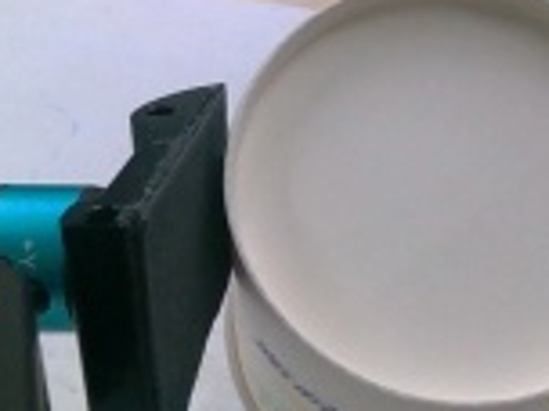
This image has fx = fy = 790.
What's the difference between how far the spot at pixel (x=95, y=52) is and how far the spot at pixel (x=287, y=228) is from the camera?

Approximately 16.1 in.

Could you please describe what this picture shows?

A close-up view shows a black gripper part with a teal cylindrical piece beside a round, whitish cup-like object on a pale surface.

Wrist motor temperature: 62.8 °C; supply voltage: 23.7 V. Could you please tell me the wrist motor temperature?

The wrist motor temperature is 62.8 °C.

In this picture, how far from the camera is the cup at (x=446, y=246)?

Approximately 3.5 in.

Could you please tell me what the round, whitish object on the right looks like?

A paper cup or tub

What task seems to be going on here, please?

The gripper seems to be positioned to grasp or push an object.

